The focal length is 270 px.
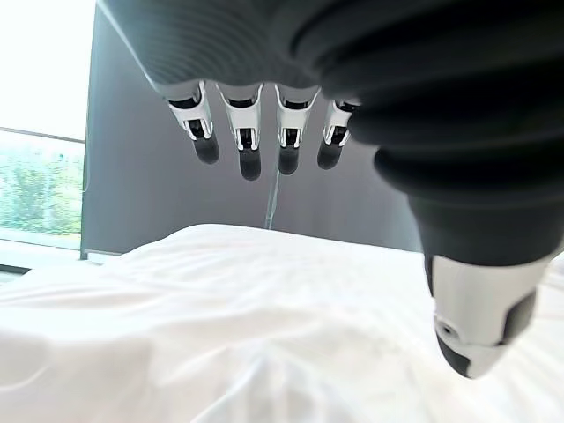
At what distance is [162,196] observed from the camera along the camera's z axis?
4.124 ft

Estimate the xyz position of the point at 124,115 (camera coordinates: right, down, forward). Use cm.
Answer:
(-68.0, -46.8, 115.9)

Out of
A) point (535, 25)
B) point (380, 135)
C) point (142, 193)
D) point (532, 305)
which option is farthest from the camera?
point (142, 193)

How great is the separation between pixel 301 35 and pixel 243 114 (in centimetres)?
10.4

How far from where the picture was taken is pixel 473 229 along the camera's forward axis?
0.067 meters

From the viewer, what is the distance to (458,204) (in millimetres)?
61

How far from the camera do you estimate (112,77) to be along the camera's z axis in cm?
111.7

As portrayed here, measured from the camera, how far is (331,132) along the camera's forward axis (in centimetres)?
16.7

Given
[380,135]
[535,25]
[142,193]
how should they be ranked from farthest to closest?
1. [142,193]
2. [380,135]
3. [535,25]

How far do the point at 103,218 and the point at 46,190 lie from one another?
689mm

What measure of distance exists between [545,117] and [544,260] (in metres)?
0.042

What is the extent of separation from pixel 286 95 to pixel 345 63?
0.238 feet

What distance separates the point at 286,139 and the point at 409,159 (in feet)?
0.378

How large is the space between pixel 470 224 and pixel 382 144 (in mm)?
29

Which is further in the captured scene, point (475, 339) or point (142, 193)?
point (142, 193)

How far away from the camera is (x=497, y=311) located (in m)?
0.089

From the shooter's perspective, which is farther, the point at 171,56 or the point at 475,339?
the point at 475,339

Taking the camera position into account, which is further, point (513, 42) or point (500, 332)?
point (500, 332)

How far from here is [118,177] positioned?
3.984 ft

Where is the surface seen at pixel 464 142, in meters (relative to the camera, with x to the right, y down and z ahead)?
(0.034, -0.016, 0.052)

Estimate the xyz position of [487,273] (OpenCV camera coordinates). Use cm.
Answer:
(5.5, 1.3, 7.6)

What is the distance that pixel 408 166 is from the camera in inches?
2.66

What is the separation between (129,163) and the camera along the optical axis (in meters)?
1.207
